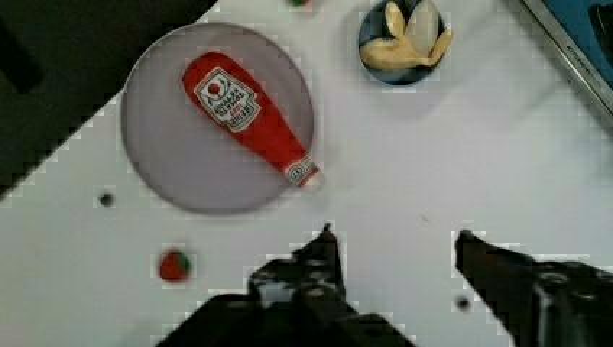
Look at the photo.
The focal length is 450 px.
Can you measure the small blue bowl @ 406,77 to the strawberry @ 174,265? approximately 38.9cm
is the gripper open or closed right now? The gripper is open.
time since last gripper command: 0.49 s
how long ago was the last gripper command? The last gripper command was 0.49 s ago.
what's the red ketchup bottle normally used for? It's for storing ketchup and squeezing it onto food.
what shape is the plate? Round, like a disc
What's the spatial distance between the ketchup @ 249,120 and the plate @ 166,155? approximately 12.3cm
